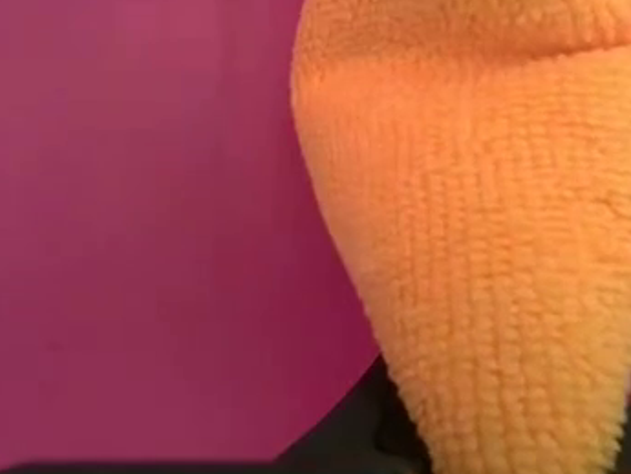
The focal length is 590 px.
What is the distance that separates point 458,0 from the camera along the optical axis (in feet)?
0.257

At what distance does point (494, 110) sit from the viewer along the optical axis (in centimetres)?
7.5

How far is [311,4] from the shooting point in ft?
0.299

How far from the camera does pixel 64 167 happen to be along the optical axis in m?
0.119

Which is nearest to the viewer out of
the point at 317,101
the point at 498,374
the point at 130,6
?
the point at 498,374

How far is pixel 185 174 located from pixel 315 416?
5.6 centimetres

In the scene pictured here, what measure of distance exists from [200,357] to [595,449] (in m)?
0.085

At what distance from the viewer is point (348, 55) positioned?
88 millimetres

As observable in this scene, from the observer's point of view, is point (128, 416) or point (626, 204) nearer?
point (626, 204)

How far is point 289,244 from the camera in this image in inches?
4.80

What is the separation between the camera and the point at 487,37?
3.09 inches

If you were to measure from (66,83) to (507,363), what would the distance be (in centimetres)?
9.5

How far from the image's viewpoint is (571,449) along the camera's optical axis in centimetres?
5.8

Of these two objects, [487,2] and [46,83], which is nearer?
[487,2]

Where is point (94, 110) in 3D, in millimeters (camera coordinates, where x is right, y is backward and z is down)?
(-41, -118, -24)

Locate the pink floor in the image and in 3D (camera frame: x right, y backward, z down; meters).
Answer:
(225, 242), at (-0.017, -0.122, 0.001)

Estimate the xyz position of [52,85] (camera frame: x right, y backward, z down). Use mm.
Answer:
(-48, -117, -28)
